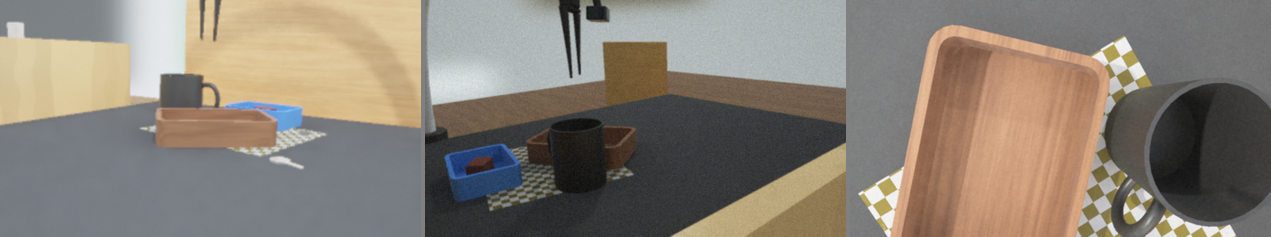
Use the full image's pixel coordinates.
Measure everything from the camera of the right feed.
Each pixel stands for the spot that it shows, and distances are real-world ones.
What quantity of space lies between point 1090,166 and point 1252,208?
0.347 ft

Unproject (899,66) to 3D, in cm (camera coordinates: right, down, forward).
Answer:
(-13.8, -4.4, 24.9)

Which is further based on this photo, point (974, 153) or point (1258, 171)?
point (974, 153)

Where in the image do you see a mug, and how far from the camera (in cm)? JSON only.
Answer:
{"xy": [1192, 152], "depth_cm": 26.7}

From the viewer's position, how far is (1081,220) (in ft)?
0.881

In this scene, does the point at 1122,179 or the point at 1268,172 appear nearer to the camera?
the point at 1268,172

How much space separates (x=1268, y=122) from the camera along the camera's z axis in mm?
177

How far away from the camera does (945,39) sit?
210 millimetres

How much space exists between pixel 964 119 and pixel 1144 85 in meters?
0.163

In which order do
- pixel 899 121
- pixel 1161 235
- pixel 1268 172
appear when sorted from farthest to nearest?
1. pixel 1161 235
2. pixel 899 121
3. pixel 1268 172

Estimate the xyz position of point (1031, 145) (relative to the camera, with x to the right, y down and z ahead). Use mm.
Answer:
(-25, 24, 258)

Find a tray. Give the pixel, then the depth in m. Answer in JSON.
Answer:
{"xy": [1000, 138], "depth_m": 0.256}

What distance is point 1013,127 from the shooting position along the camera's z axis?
0.256m

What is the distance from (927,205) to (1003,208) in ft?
0.214

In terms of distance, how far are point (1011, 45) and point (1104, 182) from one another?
0.481ft

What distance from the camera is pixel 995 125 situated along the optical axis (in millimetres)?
255

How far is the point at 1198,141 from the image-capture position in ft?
0.857

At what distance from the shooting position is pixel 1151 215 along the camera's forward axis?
182mm

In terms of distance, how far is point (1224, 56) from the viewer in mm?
270
